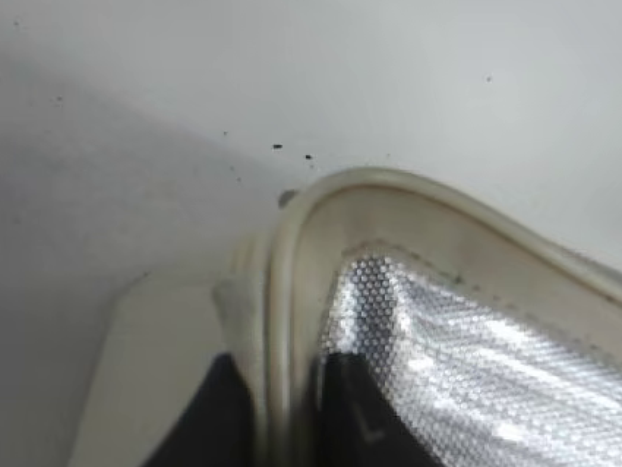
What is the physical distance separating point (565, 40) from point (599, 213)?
7.0 cm

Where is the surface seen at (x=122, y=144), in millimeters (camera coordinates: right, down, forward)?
(-60, -28, 225)

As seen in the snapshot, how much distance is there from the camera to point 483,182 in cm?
27.3

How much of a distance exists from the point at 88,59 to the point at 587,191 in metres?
0.195

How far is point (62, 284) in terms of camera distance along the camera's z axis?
8.45 inches

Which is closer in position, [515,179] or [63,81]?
[63,81]

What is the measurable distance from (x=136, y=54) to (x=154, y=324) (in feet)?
0.284

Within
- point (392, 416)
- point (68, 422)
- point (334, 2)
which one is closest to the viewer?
point (392, 416)

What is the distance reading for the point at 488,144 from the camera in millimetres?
275

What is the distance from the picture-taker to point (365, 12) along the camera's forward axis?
261 millimetres

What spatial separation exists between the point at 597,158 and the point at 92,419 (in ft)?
0.703

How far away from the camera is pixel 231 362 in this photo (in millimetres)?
118

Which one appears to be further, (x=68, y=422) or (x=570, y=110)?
(x=570, y=110)

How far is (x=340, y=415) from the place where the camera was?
100mm

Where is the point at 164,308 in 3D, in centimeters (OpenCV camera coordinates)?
(-4.6, 2.3, 22.2)

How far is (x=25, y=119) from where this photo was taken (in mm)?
215

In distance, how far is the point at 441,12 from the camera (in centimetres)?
27.3

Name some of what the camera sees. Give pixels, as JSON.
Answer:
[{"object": "mesh", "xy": [505, 439]}]
